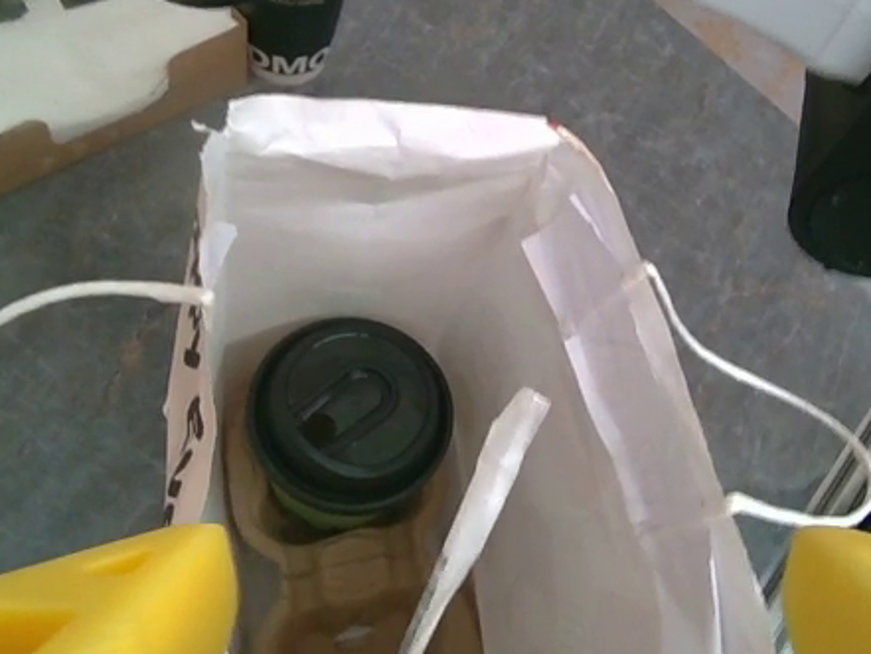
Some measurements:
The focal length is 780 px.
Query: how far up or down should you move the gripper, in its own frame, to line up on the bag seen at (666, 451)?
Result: 7.9 cm down
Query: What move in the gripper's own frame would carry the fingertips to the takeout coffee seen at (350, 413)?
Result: 6.7 cm to the left, then 12.5 cm down, then 20.0 cm forward
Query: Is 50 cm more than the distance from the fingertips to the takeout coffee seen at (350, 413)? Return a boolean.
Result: true
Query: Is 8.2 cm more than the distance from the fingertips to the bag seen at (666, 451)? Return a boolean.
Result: false
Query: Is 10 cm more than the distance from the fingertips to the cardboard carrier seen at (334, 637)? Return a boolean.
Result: false
